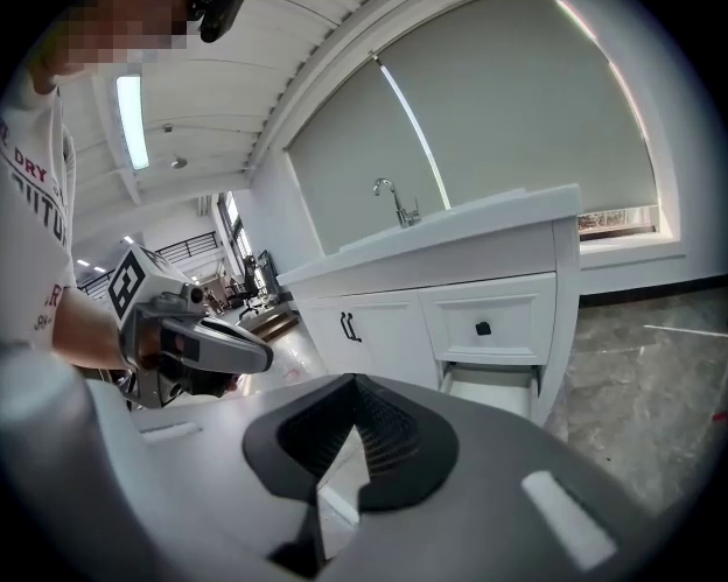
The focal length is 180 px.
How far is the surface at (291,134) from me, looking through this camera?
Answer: 1.89 m.
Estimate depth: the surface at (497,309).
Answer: 0.33 m.
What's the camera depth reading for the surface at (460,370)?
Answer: 0.49 m.
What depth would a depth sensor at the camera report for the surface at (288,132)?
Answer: 1.88 m.
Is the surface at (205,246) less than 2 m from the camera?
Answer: Nope.
